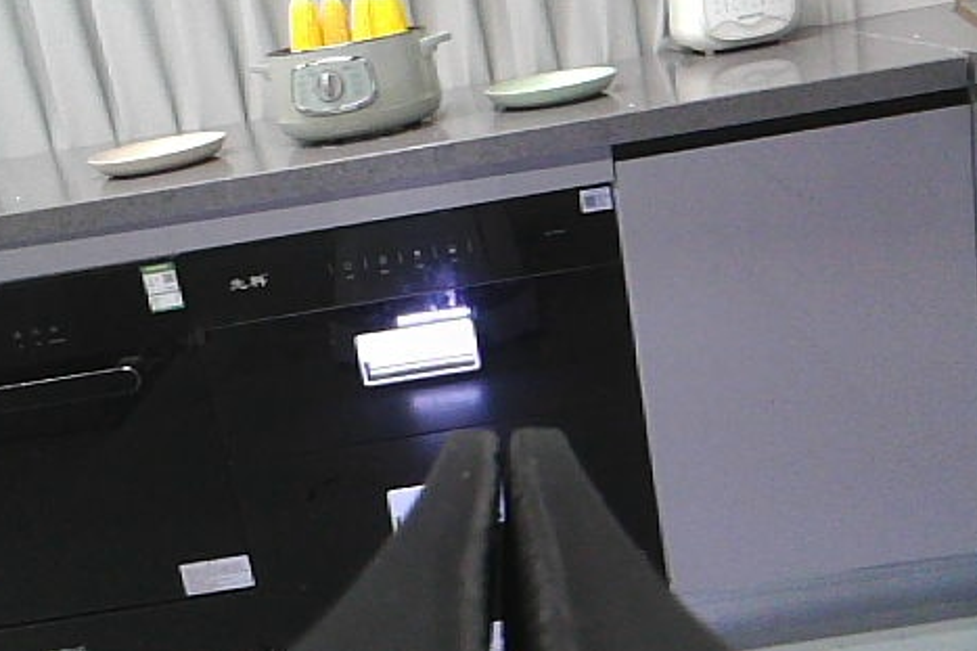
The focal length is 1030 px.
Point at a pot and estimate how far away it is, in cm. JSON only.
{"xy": [369, 86], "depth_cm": 142.8}
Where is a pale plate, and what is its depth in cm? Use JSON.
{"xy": [178, 149], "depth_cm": 149.2}
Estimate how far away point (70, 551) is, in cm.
149.9
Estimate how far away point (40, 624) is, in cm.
153.2
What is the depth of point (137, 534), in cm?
149.5
